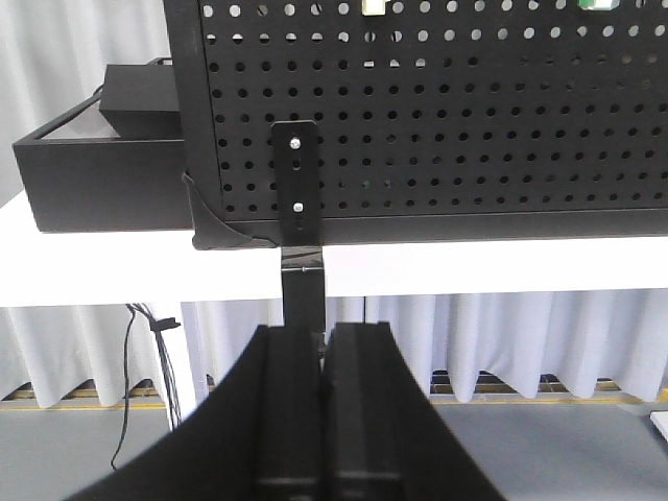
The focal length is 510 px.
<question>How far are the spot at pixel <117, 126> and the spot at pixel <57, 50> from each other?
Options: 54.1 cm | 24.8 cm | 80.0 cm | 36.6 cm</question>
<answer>80.0 cm</answer>
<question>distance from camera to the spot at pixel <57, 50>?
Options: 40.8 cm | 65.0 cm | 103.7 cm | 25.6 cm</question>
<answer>103.7 cm</answer>
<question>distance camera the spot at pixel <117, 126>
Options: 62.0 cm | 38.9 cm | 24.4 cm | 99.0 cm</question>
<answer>38.9 cm</answer>
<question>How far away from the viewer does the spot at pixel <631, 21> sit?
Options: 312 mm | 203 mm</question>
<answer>312 mm</answer>
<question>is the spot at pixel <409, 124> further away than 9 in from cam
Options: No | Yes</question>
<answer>Yes</answer>
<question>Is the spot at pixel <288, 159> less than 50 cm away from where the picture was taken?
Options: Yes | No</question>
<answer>Yes</answer>
